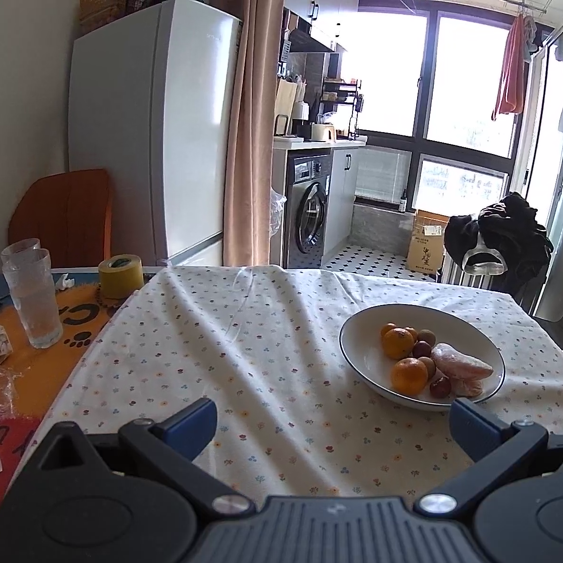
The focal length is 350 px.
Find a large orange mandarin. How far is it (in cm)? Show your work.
Pixel: (397, 341)
Opposite edges: (382, 348), (414, 338)
Size in the image = √((414 − 382)² + (348 − 338)²) = 34 px
True size ≈ 4.2 cm
Distance = focal length × true size / size in the image = 350 × 4.2 / 34 = 43.2 cm
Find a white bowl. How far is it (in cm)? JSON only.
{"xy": [360, 331], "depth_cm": 45.4}
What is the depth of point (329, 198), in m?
2.299
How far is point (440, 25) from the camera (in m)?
2.014
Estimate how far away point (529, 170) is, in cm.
195.4
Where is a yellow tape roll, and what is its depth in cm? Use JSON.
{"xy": [120, 273], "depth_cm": 49.7}
